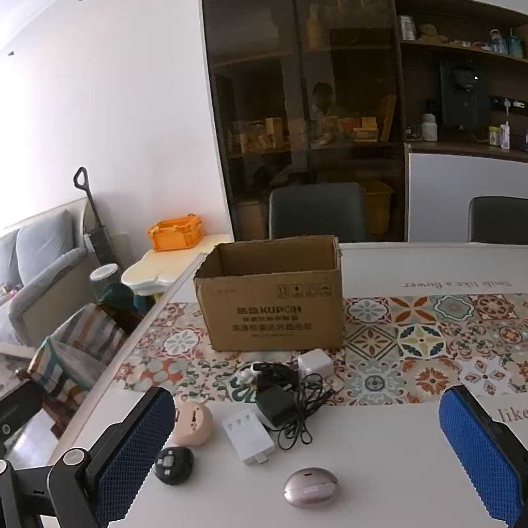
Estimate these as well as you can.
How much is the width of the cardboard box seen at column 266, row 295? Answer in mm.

224 millimeters

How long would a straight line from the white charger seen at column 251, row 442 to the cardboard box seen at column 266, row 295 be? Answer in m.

0.213 meters

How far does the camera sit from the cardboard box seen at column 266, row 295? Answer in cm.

47.2 centimeters

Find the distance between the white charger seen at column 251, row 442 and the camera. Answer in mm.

372 millimeters

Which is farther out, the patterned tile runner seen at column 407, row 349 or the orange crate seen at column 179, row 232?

The orange crate

